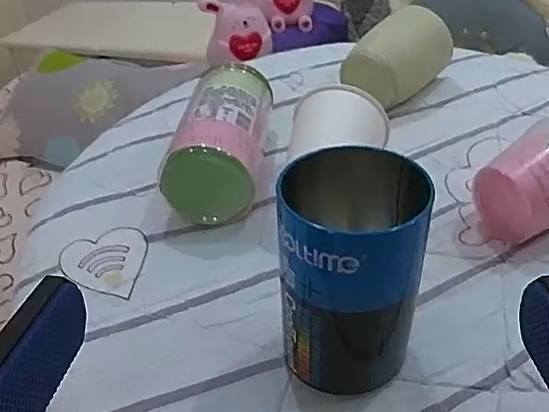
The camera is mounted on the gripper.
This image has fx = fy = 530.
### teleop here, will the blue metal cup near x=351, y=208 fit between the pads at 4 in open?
Yep.

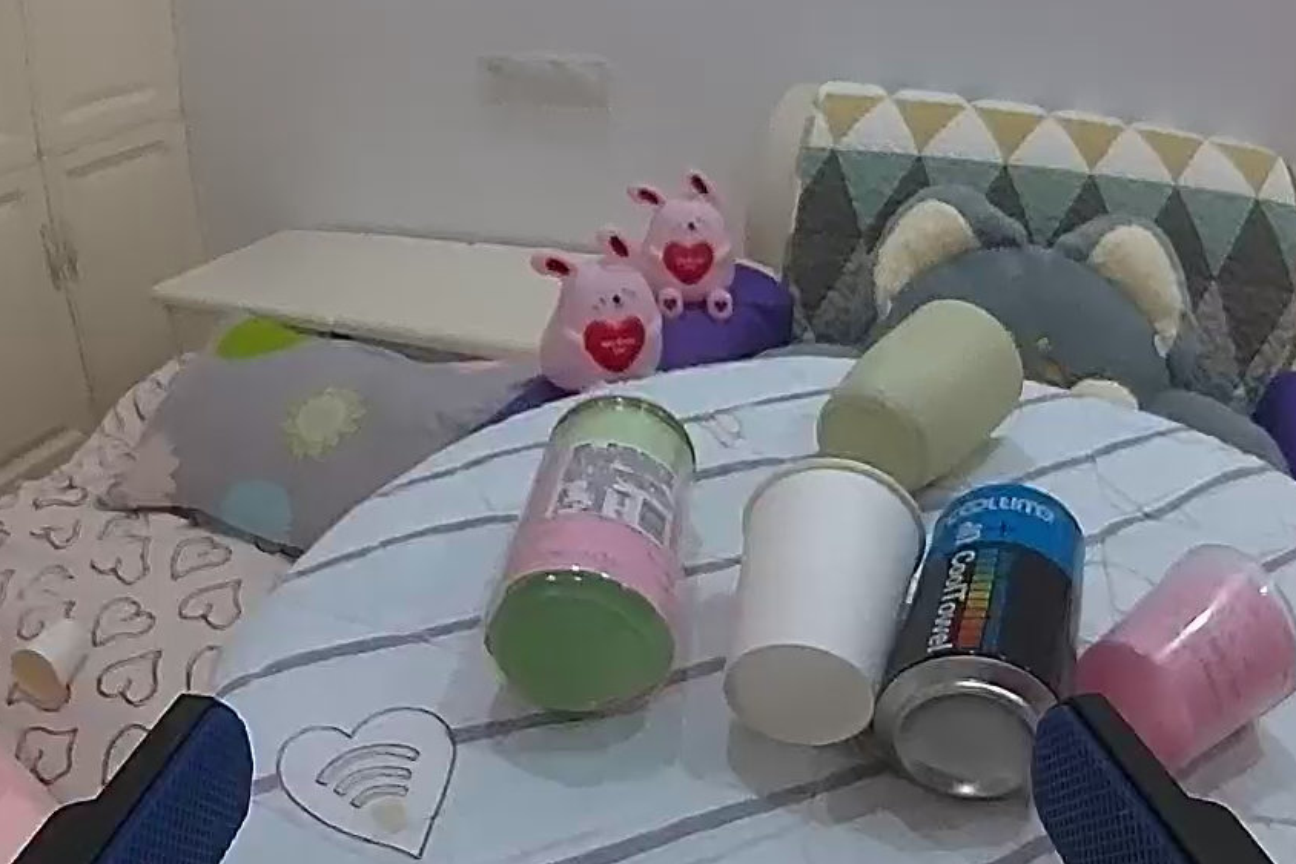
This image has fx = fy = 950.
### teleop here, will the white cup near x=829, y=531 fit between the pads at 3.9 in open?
Yep.

